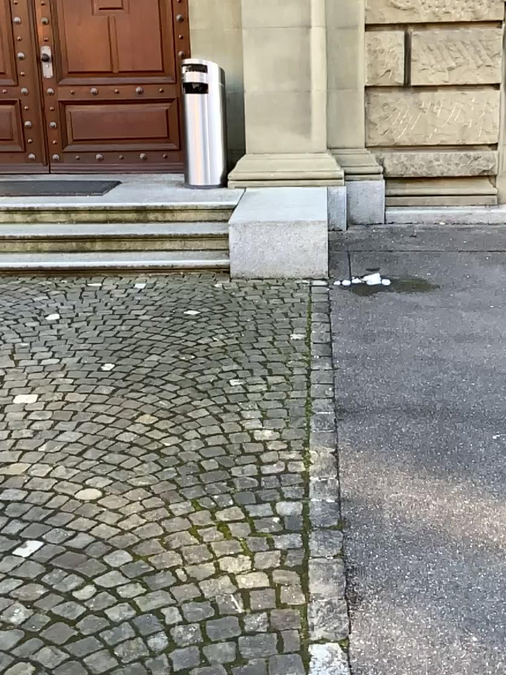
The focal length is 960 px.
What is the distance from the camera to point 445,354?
488 centimetres

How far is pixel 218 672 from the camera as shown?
2.60 metres

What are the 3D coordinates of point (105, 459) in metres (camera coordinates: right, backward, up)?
(-0.58, -3.87, -0.48)

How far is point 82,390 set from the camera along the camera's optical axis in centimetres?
456

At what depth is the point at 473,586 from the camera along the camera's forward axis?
2.92 meters

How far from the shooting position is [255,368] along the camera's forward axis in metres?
4.74

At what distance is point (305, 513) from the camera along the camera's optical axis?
3398 millimetres

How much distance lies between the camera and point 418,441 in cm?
393

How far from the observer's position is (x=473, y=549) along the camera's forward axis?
3116 millimetres

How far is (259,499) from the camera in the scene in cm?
351
